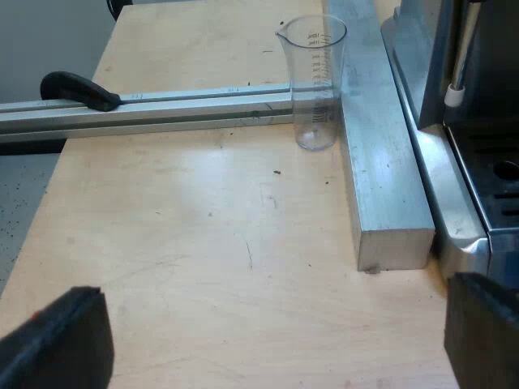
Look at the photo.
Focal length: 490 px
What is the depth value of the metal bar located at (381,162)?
0.391 m
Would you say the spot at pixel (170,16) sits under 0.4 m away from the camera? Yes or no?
no
